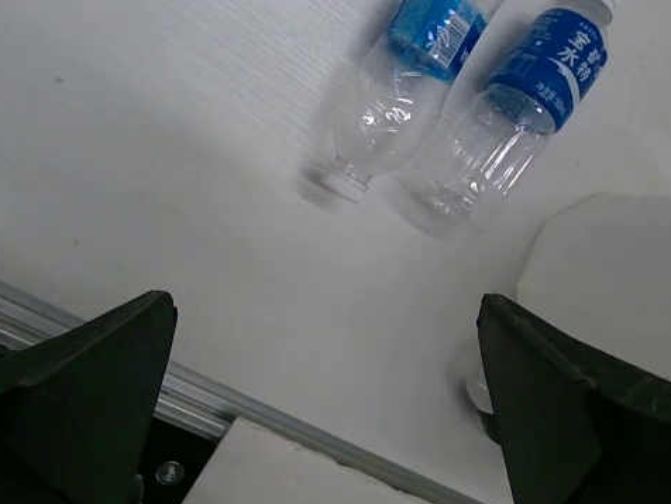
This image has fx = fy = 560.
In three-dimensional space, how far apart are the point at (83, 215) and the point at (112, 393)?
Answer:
Around 0.291 metres, point to point.
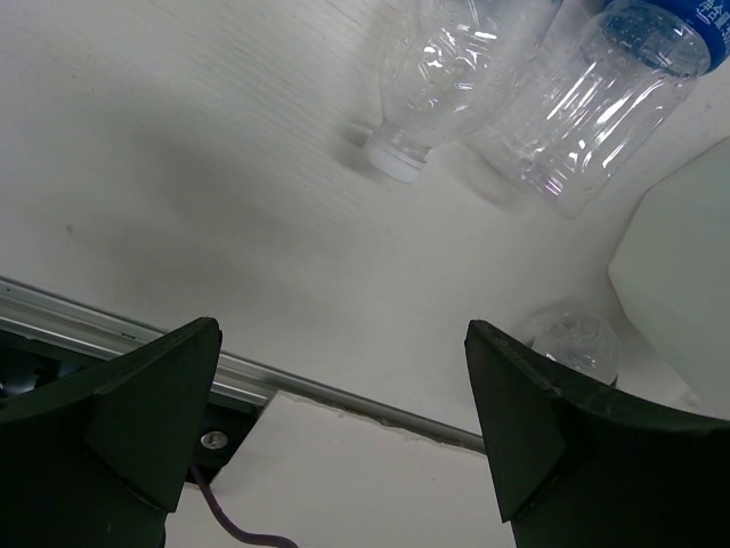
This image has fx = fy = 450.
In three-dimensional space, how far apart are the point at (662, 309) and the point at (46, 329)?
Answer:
Around 0.400 metres, point to point.
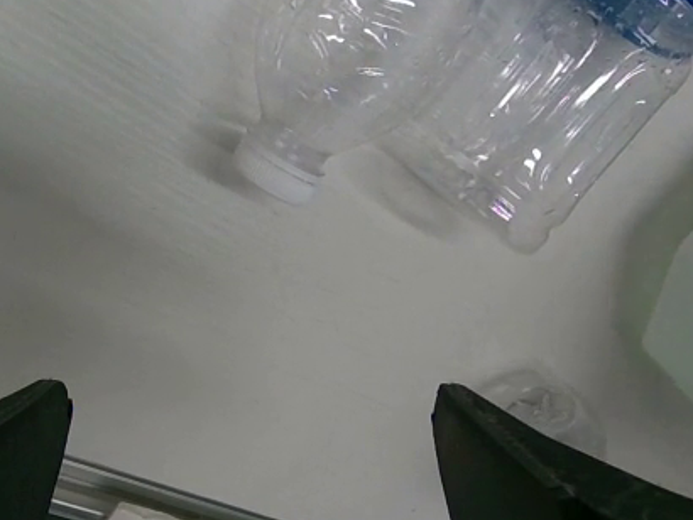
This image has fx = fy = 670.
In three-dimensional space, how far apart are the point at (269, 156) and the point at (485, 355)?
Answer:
Around 0.185 metres, point to point.
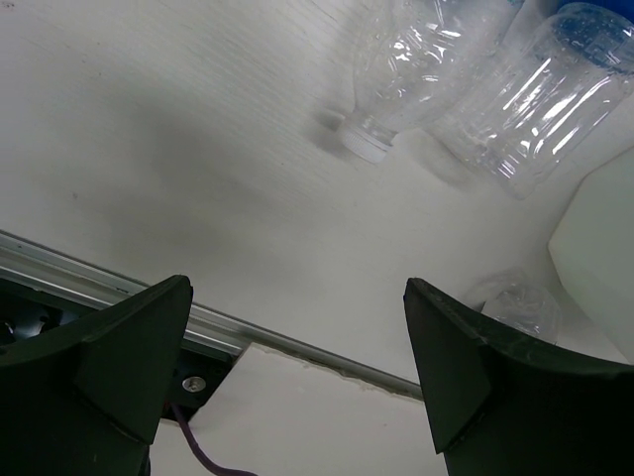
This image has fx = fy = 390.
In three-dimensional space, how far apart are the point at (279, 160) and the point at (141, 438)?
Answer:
Around 0.187 metres, point to point.
